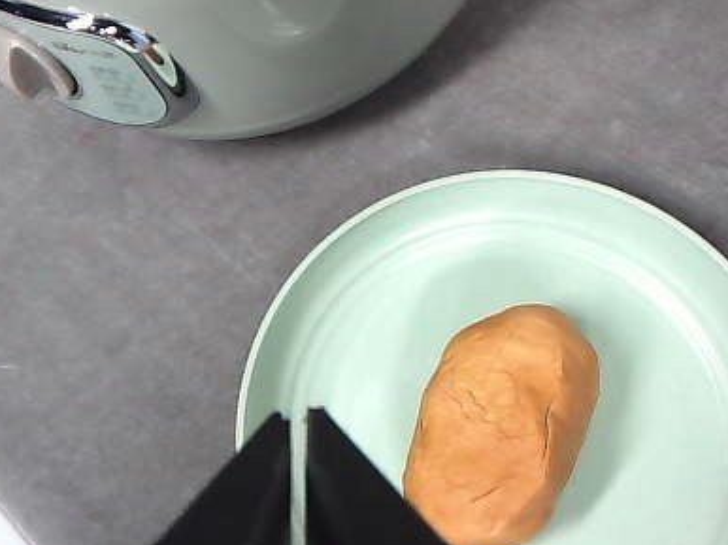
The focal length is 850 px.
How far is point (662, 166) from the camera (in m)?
0.350
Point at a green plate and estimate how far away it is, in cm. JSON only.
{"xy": [694, 297], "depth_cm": 31.7}
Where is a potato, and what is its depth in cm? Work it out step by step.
Location: (504, 425)
Endpoints: (425, 392), (576, 464)
Apparent span = sqrt((576 - 425)^2 + (464 - 392)^2) = 167 px
Real span ≈ 5.4 cm
Distance from the camera = focal length * real span / apparent span = 850 * 5.4 / 167 = 27.5 cm
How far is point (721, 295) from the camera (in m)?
0.308
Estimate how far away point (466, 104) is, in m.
0.382
